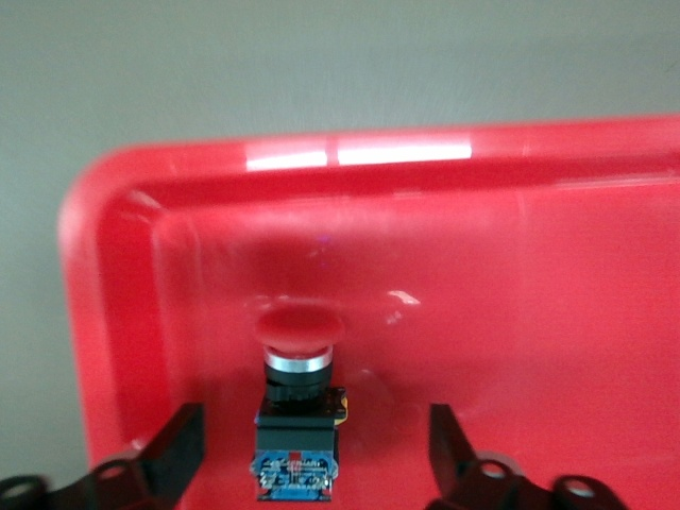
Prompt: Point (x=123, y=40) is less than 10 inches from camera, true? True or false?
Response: True.

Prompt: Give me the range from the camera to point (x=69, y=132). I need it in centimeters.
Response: ~17.7 centimeters.

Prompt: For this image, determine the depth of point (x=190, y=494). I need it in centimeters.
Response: ~19.7 centimeters.

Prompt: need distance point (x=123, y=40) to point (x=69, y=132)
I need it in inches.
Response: ~1.8 inches.

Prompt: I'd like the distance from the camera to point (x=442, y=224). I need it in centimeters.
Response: ~18.7 centimeters.

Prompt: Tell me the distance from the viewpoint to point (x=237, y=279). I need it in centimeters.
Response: ~18.6 centimeters.

